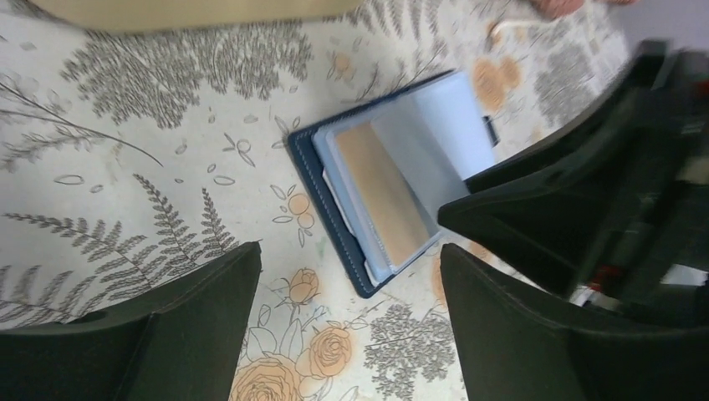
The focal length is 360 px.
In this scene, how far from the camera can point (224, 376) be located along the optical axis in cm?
10.9

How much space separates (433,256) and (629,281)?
11.9 centimetres

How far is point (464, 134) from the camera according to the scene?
259mm

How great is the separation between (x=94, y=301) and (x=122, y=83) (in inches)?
3.63

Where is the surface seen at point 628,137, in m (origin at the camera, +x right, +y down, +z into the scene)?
(0.090, -0.022, 0.118)

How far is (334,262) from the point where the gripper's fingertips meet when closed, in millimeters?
57

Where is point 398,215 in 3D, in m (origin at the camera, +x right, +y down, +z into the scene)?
(0.026, 0.007, 0.221)

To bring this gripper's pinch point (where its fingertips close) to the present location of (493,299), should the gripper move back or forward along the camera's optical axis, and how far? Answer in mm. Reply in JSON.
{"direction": "back", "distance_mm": 56}

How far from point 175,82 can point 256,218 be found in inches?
2.92

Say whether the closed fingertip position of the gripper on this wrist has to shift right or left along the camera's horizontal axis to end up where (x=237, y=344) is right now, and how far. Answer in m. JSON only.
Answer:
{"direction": "left", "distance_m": 0.038}

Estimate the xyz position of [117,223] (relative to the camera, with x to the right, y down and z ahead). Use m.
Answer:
(-0.099, 0.008, 0.148)

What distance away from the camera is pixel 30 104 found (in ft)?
0.45

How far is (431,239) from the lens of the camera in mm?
231

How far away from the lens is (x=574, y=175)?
0.14m

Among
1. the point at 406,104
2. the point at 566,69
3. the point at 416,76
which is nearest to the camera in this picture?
the point at 406,104

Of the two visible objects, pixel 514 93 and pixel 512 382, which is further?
pixel 514 93

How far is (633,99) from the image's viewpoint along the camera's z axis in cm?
11.8

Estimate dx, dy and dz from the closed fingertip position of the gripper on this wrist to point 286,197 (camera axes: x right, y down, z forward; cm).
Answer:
(-3.5, -2.2, 4.3)

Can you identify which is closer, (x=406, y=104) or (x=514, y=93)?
(x=406, y=104)

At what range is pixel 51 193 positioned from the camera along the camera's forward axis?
13.7cm

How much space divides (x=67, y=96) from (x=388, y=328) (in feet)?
0.64

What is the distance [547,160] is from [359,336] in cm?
13.9

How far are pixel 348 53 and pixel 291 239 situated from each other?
0.12 metres

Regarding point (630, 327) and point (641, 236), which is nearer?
point (630, 327)

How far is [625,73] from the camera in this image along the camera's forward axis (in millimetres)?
145

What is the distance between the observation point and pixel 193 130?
169 millimetres

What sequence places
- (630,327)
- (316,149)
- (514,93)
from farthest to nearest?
(514,93)
(316,149)
(630,327)
